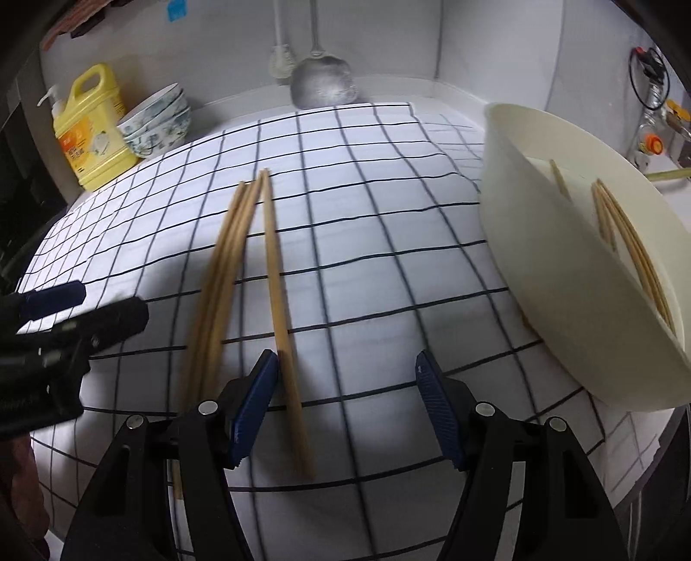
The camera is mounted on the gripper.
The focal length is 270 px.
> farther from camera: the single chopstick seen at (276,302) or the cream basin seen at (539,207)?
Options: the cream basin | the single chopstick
the single chopstick
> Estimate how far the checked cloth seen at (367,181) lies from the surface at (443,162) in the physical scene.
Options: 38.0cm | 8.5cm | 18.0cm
8.5cm
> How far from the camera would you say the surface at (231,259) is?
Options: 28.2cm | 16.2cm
16.2cm
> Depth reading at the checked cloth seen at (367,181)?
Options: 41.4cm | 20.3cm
20.3cm
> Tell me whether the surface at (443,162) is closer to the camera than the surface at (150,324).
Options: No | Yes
No
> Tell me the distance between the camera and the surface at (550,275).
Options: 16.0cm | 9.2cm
9.2cm
